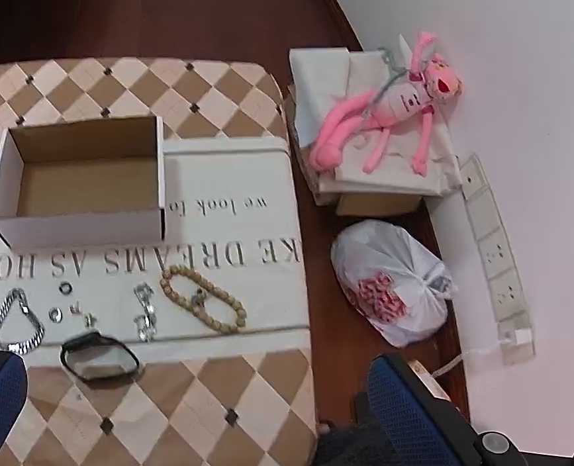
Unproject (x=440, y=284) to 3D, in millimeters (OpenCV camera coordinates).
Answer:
(333, 106, 828)

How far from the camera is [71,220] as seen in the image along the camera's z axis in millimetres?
346

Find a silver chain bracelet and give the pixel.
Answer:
(16,320)

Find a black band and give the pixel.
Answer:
(99, 359)

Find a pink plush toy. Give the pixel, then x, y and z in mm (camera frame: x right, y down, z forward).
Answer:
(391,106), at (255, -292, 909)

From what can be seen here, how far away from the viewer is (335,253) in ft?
3.058

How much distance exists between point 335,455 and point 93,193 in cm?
38.8

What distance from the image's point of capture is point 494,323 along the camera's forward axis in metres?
0.779

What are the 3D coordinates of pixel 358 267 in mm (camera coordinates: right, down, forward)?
(153, 72, 857)

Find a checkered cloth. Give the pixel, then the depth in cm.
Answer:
(133, 423), 33.6 cm

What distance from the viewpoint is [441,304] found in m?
0.877

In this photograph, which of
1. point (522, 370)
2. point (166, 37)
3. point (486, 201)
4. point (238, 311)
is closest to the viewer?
point (238, 311)

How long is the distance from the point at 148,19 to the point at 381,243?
1.095 metres

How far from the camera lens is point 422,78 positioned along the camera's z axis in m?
0.865

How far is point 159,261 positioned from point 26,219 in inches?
5.76

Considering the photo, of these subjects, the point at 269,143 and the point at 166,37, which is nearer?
the point at 269,143

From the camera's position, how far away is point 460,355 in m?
0.863

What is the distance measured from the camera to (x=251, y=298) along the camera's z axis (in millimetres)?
426

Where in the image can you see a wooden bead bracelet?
(203, 300)

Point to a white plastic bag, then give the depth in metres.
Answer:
[391, 290], 0.775 metres

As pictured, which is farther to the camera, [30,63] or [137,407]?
[30,63]

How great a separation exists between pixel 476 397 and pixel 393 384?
0.875m

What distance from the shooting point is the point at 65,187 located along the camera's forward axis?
0.421 metres
